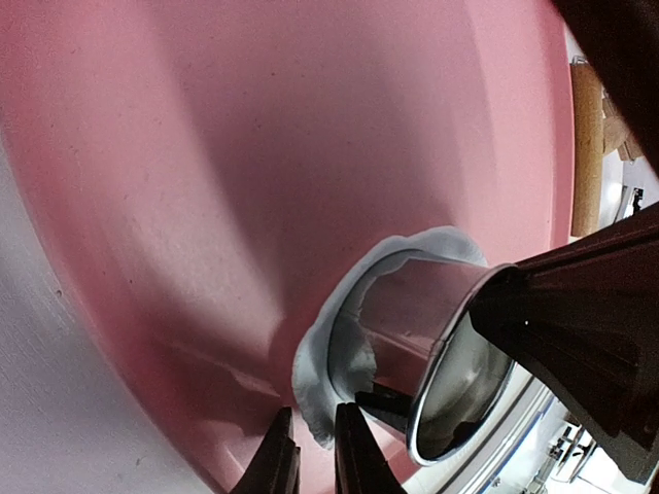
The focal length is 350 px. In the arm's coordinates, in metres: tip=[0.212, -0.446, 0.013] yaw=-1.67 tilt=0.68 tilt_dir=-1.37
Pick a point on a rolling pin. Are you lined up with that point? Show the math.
Rolling pin: pixel (587, 86)
Where the gripper would land if it went straight down: (317, 413)
Error right in the picture ≈ 0.167 m
Error up in the picture ≈ 0.118 m
Picture right, in the arm's axes = (cos(yaw), sin(yaw)) = (cos(-1.67), sin(-1.67)) = (-0.099, -0.995)
Picture up, in the arm's axes = (-sin(yaw), cos(yaw)) = (0.995, -0.099)
Move = error right * picture right + error up * picture up = 0.167 * (-0.099, -0.995) + 0.118 * (0.995, -0.099) = (0.101, -0.178) m
Target = tip + move = (0.212, -0.446) + (0.101, -0.178) = (0.313, -0.624) m
Distance to move = sqrt(0.101^2 + (-0.178)^2) = 0.205 m
Lined up (within 0.02 m)? 0.205 >= 0.02, so no
